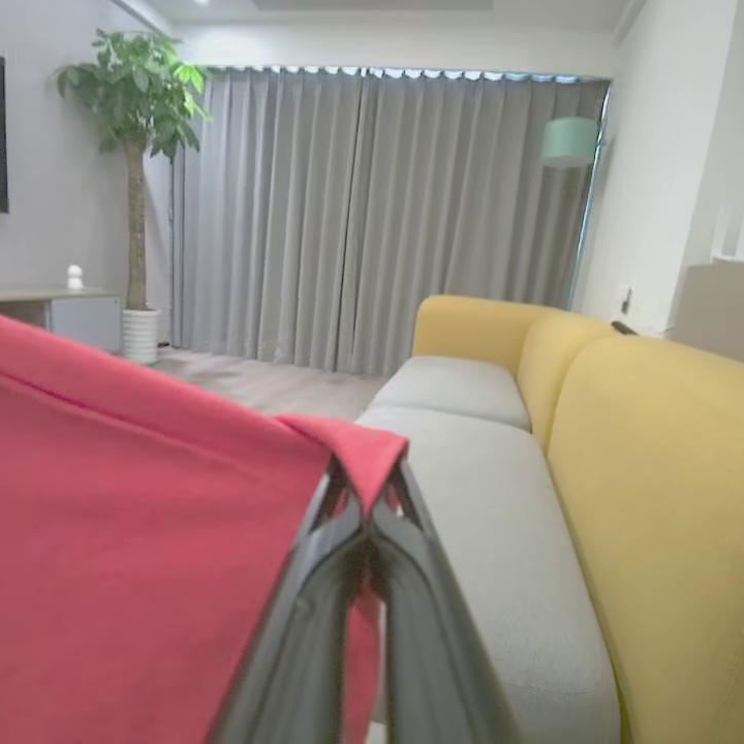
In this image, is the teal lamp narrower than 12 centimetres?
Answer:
No.
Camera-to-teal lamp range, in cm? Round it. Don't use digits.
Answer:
Two hundred sixty-eight centimetres.
